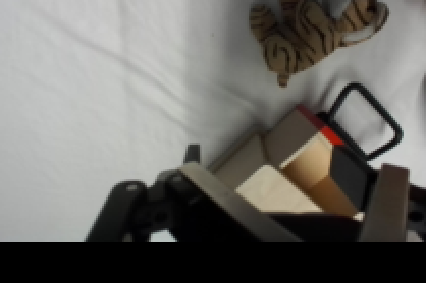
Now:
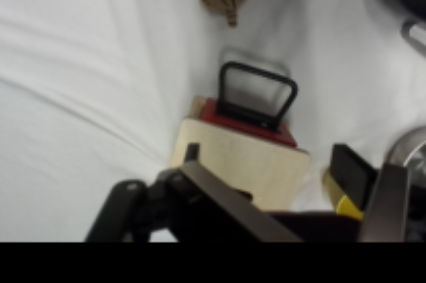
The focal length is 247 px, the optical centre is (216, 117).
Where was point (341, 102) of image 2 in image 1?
hidden
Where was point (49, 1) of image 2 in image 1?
[100, 14]
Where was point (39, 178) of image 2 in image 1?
[41, 179]
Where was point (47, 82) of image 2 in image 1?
[75, 92]
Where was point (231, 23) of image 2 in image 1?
[282, 87]
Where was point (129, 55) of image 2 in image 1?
[169, 89]
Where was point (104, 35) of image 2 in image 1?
[149, 64]
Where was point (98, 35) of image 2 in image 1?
[143, 62]
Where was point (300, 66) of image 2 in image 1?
hidden
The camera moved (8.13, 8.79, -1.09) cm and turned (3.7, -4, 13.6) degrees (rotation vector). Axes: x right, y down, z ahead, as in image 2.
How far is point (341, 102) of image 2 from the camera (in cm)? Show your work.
In image 1: hidden, so can't triangulate
Depth ≈ 36.4 cm
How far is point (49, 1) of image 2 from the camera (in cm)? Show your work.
In image 1: (100, 14)
Lens distortion: small
Corrected for the turn = (100, 14) rotated by (-3.7, 4, -13.6) degrees = (105, 61)
Disparity in y = 61 − 1 = 60 px
Pixels from centre = 61 − 117 = -56 px
Depth = (focal length × move down − pixels from centre × move ahead) / disparity = (247 × 8.79 − (-56) × (-1.09)) / 60 = (2171.13 − 61.04) / 60 = 2110.09 / 60 = 35.2 cm
